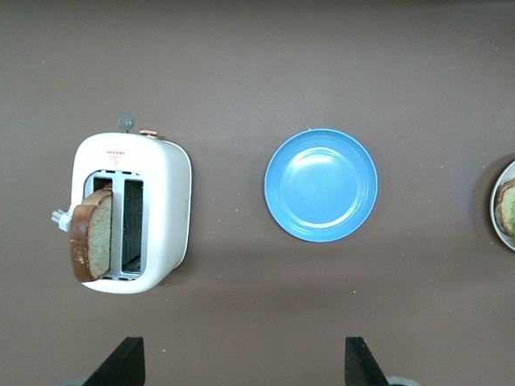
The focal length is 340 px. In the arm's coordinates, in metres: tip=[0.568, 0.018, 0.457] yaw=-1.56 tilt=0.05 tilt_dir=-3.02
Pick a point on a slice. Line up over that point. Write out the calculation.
Slice: at (91, 224)
Going straight down, the gripper lands at: (260, 213)
Error right in the picture: about -0.194 m
Error up in the picture: about 0.022 m (measured in the arm's xy plane; from this camera angle, the point appears below the landing spot)
Picture right, in the arm's axes = (cos(yaw), sin(yaw)) = (cos(-1.56), sin(-1.56)) = (0.011, -1.000)
Picture up, in the arm's axes = (-sin(yaw), cos(yaw)) = (1.000, 0.011)
Move = error right * picture right + error up * picture up = -0.194 * (0.011, -1.000) + 0.022 * (1.000, 0.011) = (0.020, 0.194) m
Goal = tip + move = (0.568, 0.018) + (0.020, 0.194) = (0.588, 0.212) m
Length of the move = sqrt(0.020^2 + 0.194^2) = 0.195 m
Lined up already (within 0.02 m)? 0.195 >= 0.02, so no
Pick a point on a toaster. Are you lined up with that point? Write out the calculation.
Toaster: at (147, 171)
Going straight down, the gripper lands at: (260, 213)
Error right in the picture: about -0.147 m
Error up in the picture: about 0.082 m
Picture right, in the arm's axes = (cos(yaw), sin(yaw)) = (cos(-1.56), sin(-1.56)) = (0.011, -1.000)
Picture up, in the arm's axes = (-sin(yaw), cos(yaw)) = (1.000, 0.011)
Move = error right * picture right + error up * picture up = -0.147 * (0.011, -1.000) + 0.082 * (1.000, 0.011) = (0.080, 0.148) m
Goal = tip + move = (0.568, 0.018) + (0.080, 0.148) = (0.648, 0.166) m
Length of the move = sqrt(0.080^2 + 0.148^2) = 0.168 m
Lined up (within 0.02 m)? 0.168 >= 0.02, so no
